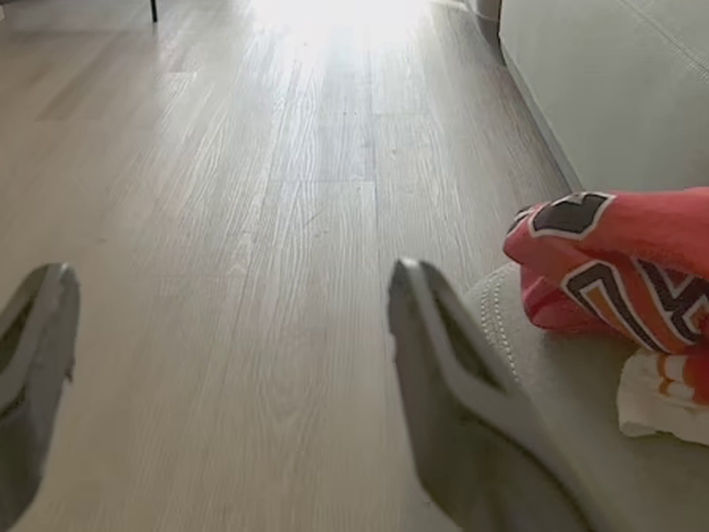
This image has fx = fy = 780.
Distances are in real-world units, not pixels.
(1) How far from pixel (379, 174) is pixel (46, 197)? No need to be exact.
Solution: 2 ft
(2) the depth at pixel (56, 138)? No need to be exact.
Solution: 5 ft
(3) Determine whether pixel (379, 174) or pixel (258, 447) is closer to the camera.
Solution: pixel (258, 447)
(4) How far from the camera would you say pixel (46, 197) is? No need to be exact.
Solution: 4 ft
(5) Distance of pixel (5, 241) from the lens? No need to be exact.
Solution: 4 ft
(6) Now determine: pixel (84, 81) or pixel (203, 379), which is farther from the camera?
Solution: pixel (84, 81)
